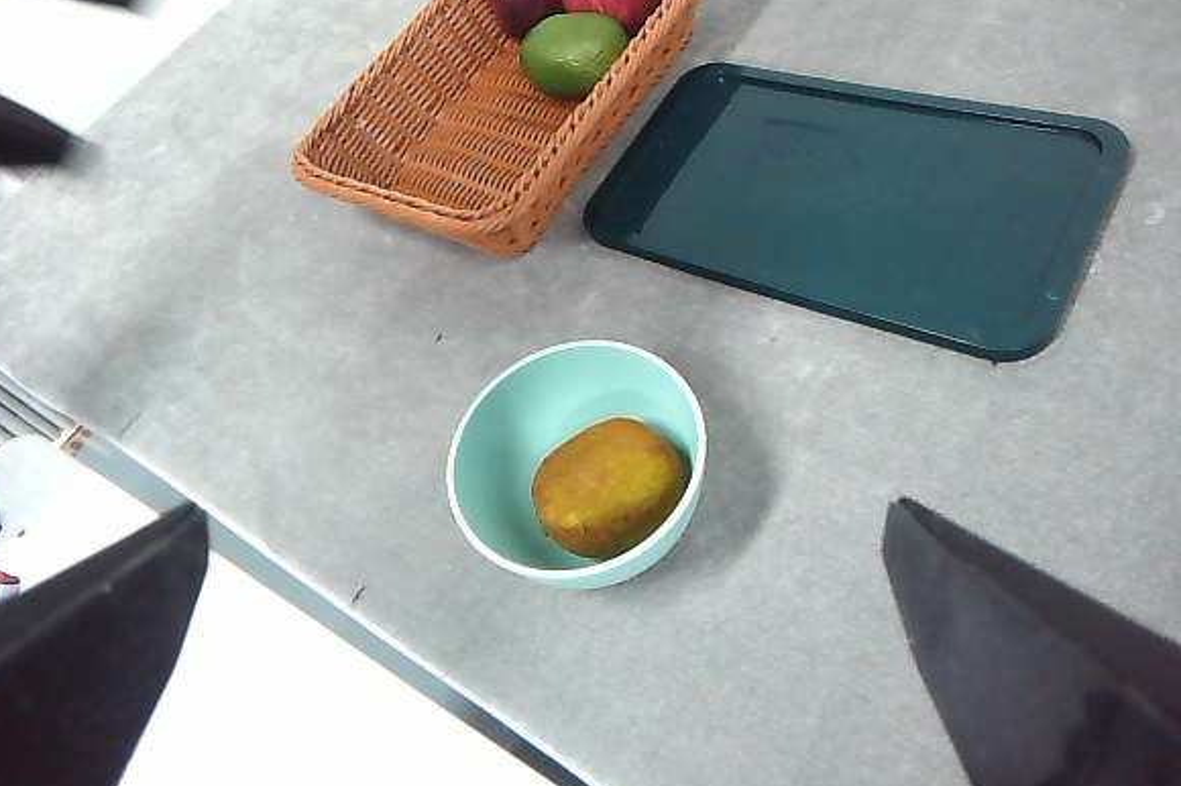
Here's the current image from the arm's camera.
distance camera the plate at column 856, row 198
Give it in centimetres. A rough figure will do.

Around 51 centimetres.

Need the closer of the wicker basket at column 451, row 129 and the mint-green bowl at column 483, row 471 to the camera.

Going with the mint-green bowl.

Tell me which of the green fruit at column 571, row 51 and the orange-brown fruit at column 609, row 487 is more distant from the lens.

The more distant is the green fruit.

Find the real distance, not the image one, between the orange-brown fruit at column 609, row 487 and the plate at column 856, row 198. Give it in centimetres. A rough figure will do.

The distance is about 23 centimetres.

